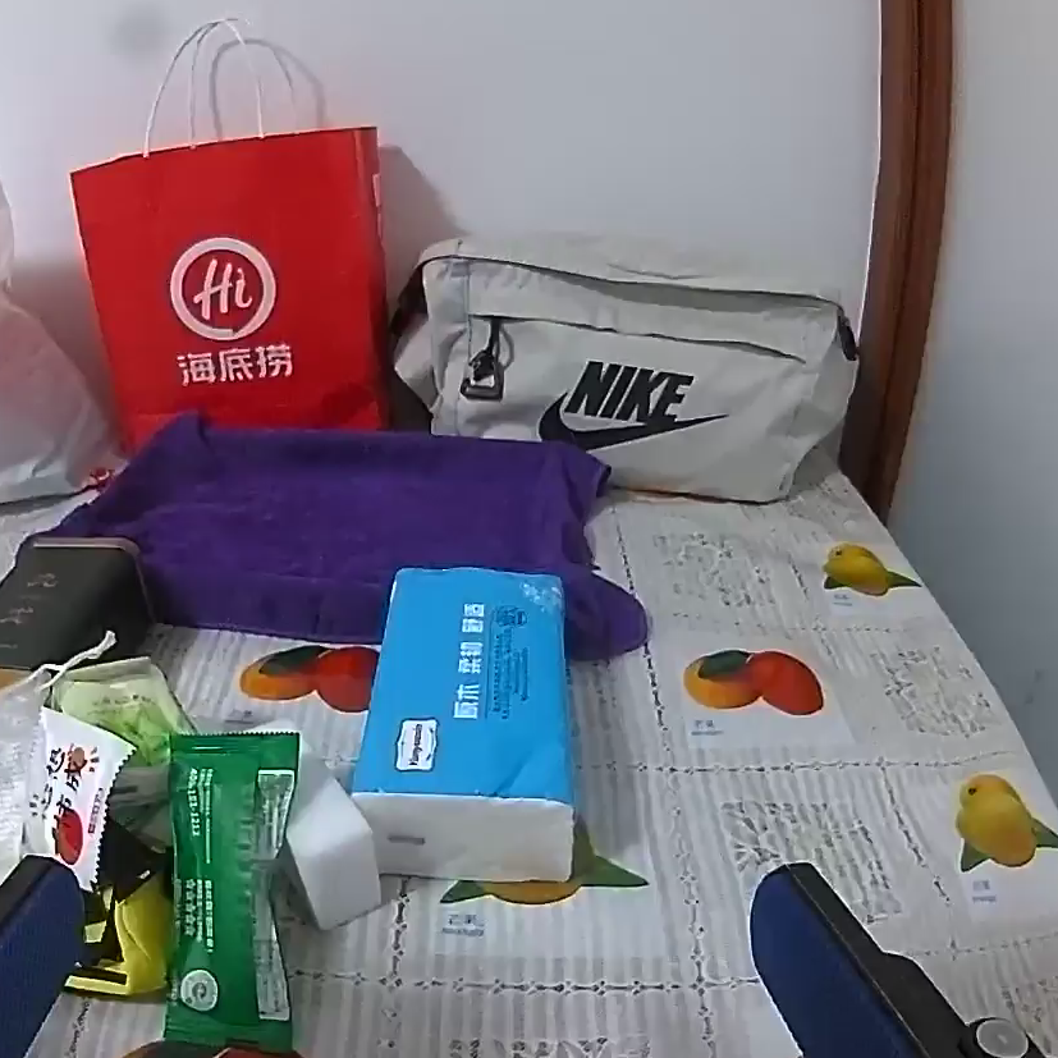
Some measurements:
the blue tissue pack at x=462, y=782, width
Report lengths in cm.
~8.5 cm

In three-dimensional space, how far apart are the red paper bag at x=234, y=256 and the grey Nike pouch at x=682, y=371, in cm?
~35.2 cm

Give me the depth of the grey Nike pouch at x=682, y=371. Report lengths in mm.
~545 mm

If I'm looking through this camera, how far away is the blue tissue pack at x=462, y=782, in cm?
~30.2 cm

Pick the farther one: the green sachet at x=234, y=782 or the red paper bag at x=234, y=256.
the red paper bag

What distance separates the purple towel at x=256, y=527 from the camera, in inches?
~22.0 in

